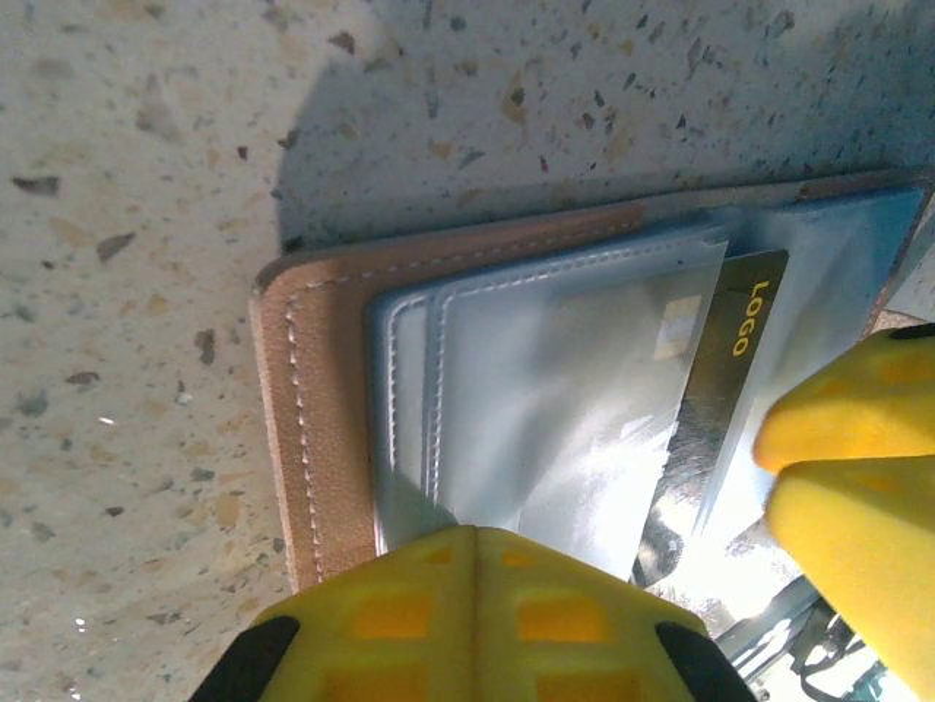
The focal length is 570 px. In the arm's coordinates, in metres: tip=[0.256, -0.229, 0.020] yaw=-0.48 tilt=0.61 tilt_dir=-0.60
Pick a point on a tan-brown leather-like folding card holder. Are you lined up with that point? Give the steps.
Tan-brown leather-like folding card holder: at (313, 296)
Going straight down, the gripper lands at: (440, 516)
Gap right in the image ≈ -0.018 m
Gap up in the image ≈ 0.050 m
Image right, in the arm's axes = (cos(yaw), sin(yaw)) = (cos(-0.48), sin(-0.48)) = (0.887, -0.462)
Image up, in the arm's axes = (-sin(yaw), cos(yaw)) = (0.462, 0.887)
Move = gap right × image right + gap up × image up = -0.018 × (0.887, -0.462) + 0.050 × (0.462, 0.887) = (0.007, 0.053) m
Goal = tip + move = (0.256, -0.229) + (0.007, 0.053) = (0.263, -0.176) m
Length of the move = √(0.007² + 0.053²) = 0.053 m
Lined up (within 0.02 m)? 0.053 ≥ 0.02, so no
